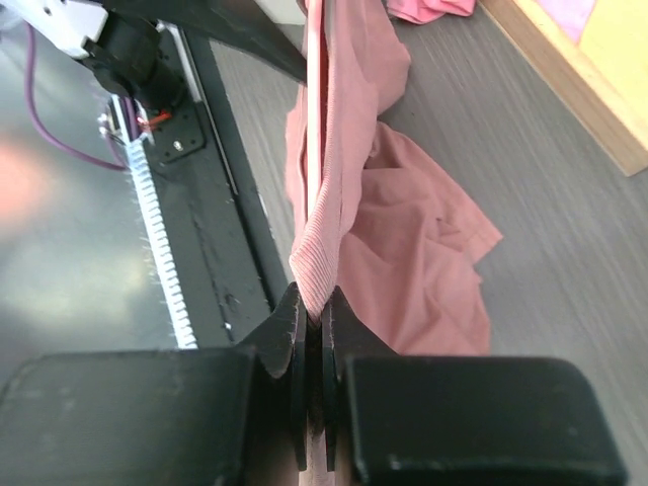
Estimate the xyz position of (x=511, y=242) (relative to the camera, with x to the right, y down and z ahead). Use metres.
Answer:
(0.203, 0.000, 0.431)

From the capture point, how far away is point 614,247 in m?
0.41

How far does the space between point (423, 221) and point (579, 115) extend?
21.4 cm

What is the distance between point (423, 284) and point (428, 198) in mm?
98

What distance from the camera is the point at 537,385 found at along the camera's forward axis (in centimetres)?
3.3

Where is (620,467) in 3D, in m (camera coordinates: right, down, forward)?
(0.022, 0.017, 0.030)

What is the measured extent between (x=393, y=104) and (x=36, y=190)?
20.75 inches

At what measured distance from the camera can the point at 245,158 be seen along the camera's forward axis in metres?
0.52

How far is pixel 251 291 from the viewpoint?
48.7 cm

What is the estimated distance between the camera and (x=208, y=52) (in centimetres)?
55.6

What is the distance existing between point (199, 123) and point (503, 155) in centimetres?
38.7

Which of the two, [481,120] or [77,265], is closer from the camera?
[481,120]

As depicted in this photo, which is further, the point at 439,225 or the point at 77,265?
the point at 77,265

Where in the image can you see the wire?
[311, 111]

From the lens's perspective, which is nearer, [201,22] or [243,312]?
[201,22]

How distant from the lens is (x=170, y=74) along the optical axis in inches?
20.13

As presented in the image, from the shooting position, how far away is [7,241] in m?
0.58

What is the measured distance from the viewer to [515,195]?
43.7 centimetres

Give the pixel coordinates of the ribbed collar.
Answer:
[329,238]
